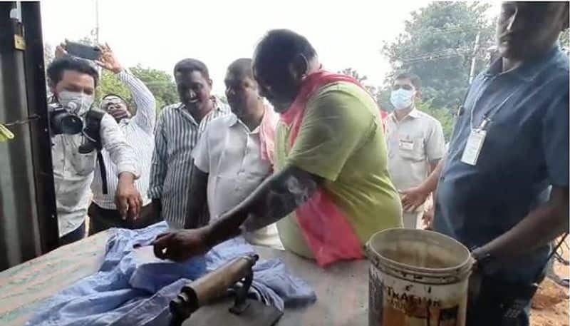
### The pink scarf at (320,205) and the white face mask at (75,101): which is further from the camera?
white face mask

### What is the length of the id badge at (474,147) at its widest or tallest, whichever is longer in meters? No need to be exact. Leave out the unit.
0.1

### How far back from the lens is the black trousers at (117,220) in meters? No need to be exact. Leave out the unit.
2.8

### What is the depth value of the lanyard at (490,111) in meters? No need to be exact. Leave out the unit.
1.6

